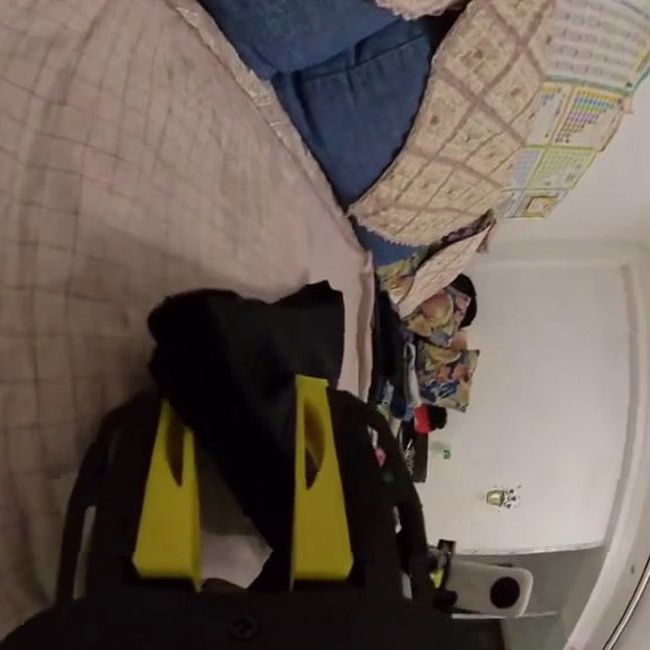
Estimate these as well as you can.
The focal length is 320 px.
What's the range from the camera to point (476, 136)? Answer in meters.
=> 0.832 meters, roughly.
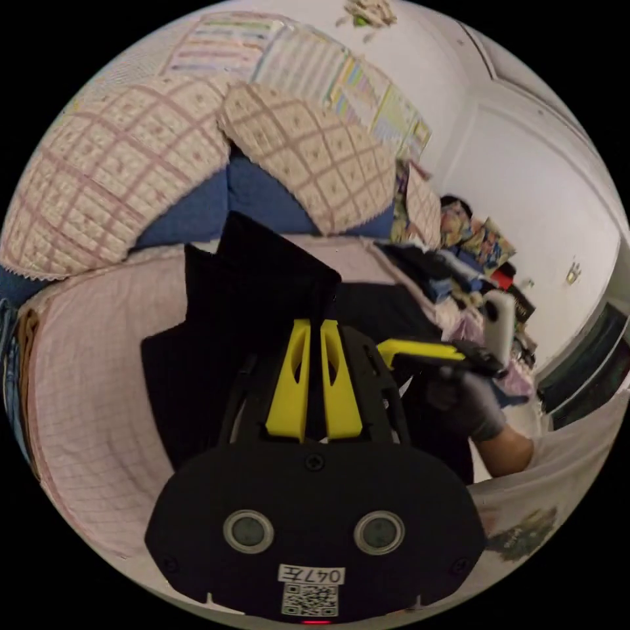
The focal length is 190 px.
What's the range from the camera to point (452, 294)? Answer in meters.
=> 1.164 meters, roughly.
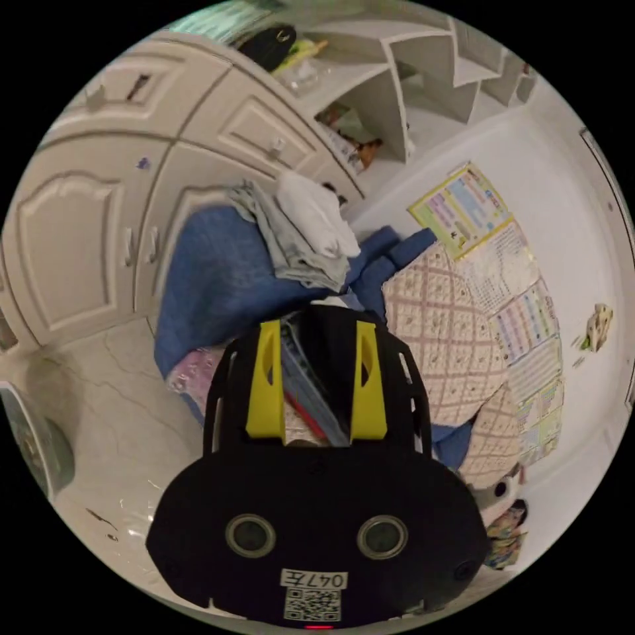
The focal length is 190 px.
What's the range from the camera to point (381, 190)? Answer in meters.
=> 1.201 meters, roughly.
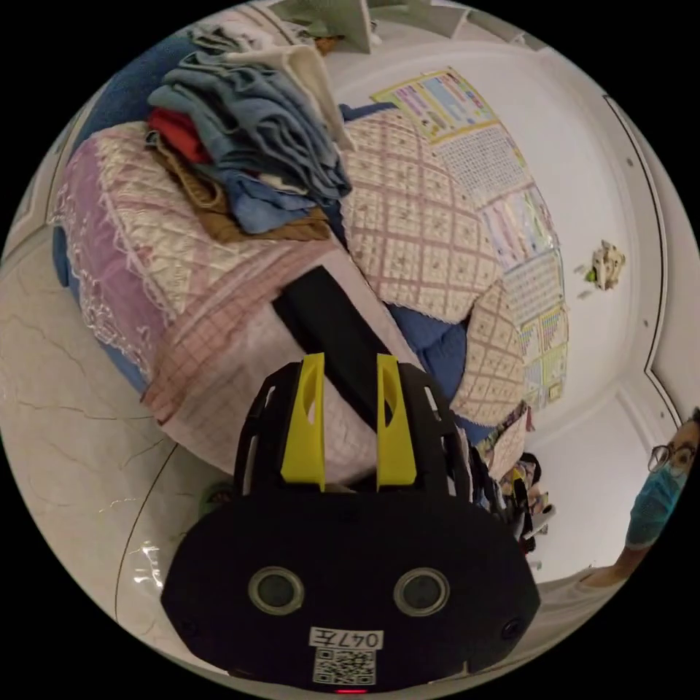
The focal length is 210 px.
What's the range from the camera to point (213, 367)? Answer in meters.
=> 0.237 meters, roughly.
